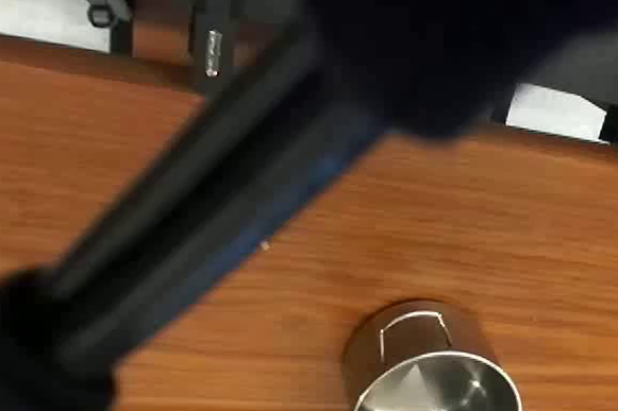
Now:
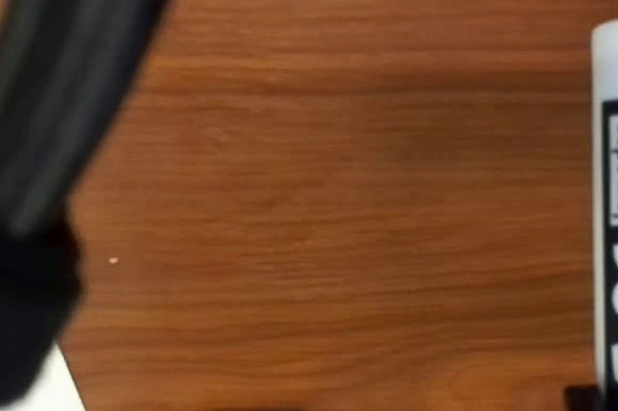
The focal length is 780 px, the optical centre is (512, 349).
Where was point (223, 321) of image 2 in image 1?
out of view
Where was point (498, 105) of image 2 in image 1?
out of view
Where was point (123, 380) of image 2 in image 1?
out of view
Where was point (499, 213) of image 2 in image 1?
out of view
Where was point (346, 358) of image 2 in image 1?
out of view
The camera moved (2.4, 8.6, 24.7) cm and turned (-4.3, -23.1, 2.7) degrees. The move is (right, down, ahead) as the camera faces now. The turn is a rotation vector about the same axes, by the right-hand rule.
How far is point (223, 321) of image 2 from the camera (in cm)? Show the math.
Match in image 1: out of view, so can't triangulate
Depth ≈ 29.2 cm
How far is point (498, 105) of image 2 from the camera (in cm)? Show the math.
Match in image 1: out of view, so can't triangulate
Depth ≈ 24.1 cm
